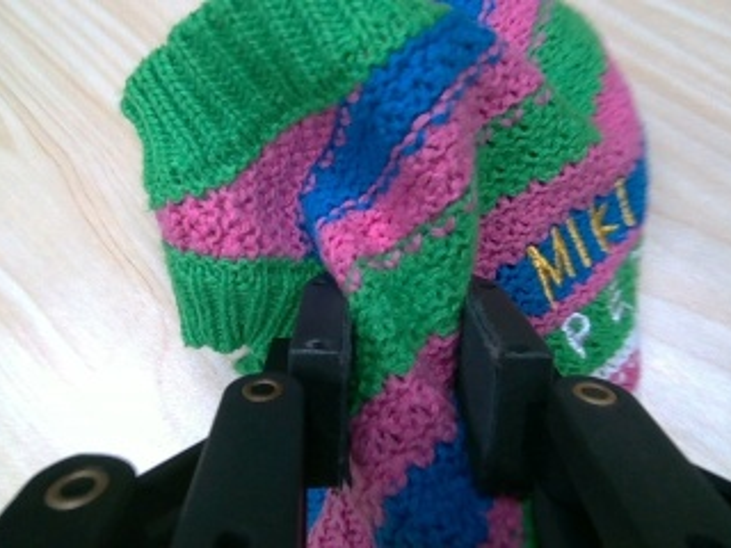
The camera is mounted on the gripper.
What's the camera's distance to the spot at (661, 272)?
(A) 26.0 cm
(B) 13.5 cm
(B) 13.5 cm

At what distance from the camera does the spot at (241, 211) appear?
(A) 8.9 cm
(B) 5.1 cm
(A) 8.9 cm

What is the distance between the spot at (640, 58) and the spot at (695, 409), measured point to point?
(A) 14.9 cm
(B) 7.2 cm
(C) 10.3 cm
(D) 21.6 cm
(C) 10.3 cm

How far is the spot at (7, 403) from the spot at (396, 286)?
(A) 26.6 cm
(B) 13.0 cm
(B) 13.0 cm

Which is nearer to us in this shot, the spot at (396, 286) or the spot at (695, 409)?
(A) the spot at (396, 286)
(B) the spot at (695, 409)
(A) the spot at (396, 286)

